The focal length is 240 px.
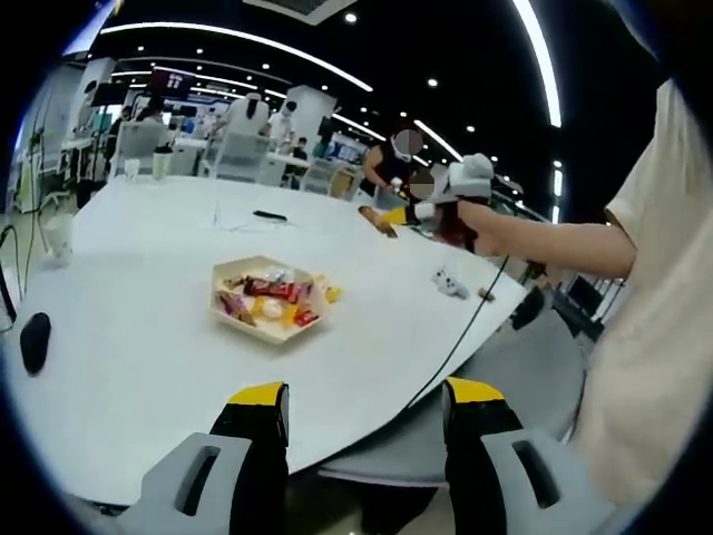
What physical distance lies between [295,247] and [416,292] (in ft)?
1.17

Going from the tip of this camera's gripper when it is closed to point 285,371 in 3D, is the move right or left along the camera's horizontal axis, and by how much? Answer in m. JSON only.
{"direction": "left", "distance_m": 0.097}

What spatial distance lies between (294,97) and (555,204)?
678.8 centimetres

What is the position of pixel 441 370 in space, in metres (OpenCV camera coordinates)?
(0.151, 0.183, 0.401)

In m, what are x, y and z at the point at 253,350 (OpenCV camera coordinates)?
(-0.148, 0.106, 0.288)

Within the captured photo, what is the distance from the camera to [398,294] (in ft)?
2.00

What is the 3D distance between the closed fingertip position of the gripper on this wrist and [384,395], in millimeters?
227

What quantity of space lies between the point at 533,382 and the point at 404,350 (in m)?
0.24

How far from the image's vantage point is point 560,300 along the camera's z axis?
88.87 inches

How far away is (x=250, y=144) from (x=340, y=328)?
1850 millimetres

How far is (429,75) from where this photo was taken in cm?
273.9

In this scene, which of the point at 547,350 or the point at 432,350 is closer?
the point at 547,350

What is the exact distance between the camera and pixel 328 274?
55.7 centimetres

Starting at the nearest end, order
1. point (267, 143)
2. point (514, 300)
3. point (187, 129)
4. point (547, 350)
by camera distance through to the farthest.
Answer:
1. point (547, 350)
2. point (514, 300)
3. point (267, 143)
4. point (187, 129)

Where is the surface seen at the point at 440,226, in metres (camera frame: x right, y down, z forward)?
(0.128, -0.075, 0.361)

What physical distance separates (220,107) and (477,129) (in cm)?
606.8

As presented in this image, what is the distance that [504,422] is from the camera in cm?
6.1

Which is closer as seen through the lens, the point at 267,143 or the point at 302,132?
the point at 267,143

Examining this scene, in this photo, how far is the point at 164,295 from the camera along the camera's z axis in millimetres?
280

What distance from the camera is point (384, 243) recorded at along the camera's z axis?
0.97 m

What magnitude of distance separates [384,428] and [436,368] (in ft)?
0.59

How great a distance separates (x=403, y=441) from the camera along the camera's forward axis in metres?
0.25

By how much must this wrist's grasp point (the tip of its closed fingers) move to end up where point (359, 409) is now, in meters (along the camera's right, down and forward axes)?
(0.000, 0.128, 0.150)

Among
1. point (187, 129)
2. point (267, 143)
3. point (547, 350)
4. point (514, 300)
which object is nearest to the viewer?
point (547, 350)

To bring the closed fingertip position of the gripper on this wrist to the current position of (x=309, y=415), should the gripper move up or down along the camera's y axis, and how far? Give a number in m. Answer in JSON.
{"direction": "down", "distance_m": 0.118}

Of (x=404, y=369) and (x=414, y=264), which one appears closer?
(x=404, y=369)

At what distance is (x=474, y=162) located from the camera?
0.30 meters
